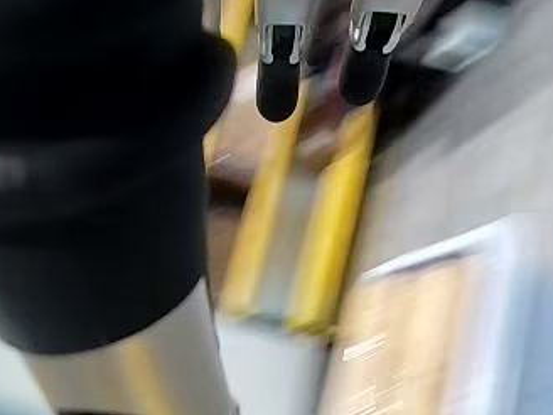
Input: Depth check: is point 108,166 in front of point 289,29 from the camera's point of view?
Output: yes
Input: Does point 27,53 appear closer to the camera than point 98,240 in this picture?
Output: yes
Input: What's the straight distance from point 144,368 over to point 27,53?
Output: about 0.063 m
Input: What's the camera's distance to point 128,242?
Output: about 0.073 m
